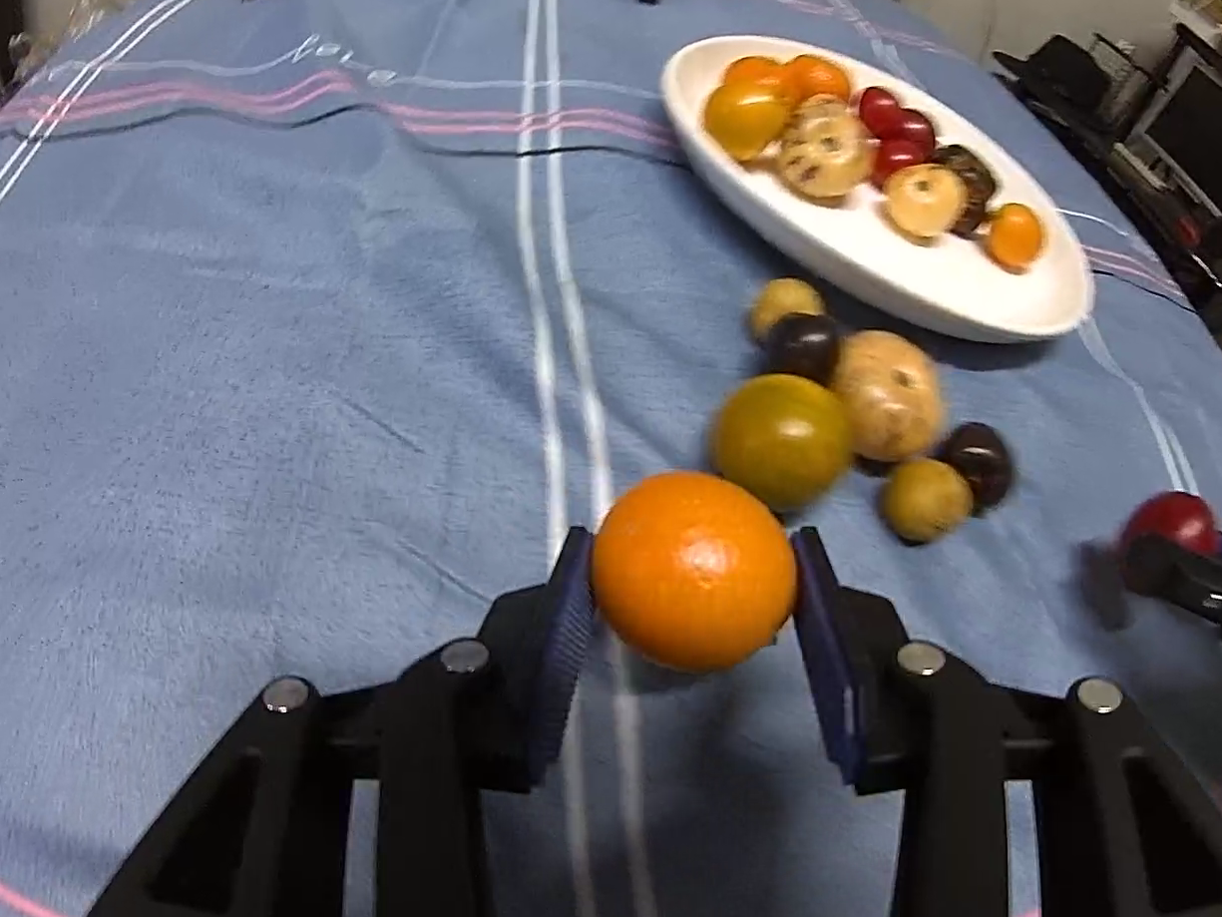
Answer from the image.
**Question:** So how far away from us is the white plate @ [1052, 293] in this picture, in inches?
**Answer:** Roughly 11.4 inches

**Question:** Jaw opening for the orange @ [692, 569], in inches?
**Answer:** Roughly 1.5 inches

**Question:** Find the depth of the tan speckled fruit @ [887, 384]. Measure in inches.
**Answer:** Roughly 7.4 inches

